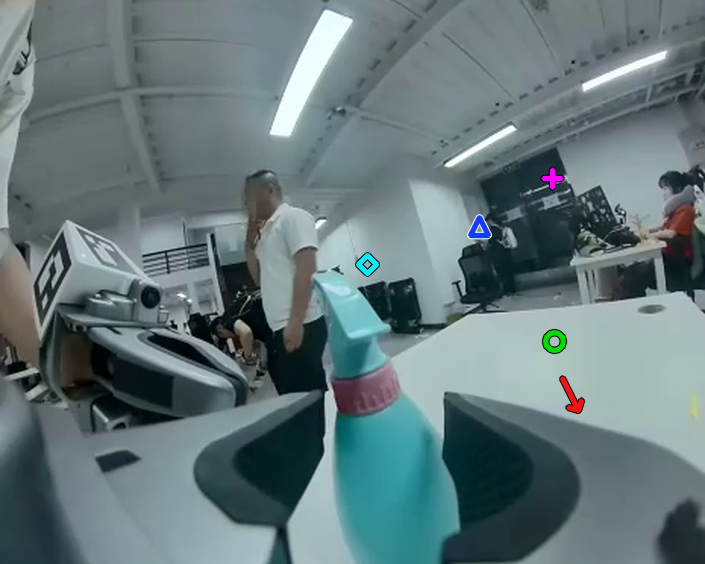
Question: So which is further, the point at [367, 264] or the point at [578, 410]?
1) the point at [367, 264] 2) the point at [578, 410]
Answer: 1) the point at [367, 264]

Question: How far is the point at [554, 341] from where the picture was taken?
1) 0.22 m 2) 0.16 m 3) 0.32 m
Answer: 3) 0.32 m

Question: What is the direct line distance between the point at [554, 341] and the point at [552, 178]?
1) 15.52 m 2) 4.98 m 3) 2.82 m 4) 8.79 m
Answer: 2) 4.98 m

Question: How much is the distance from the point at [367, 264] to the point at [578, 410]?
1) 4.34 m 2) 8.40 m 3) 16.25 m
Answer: 1) 4.34 m

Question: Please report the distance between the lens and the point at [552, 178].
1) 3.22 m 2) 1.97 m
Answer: 1) 3.22 m

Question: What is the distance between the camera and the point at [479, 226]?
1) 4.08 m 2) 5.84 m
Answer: 1) 4.08 m

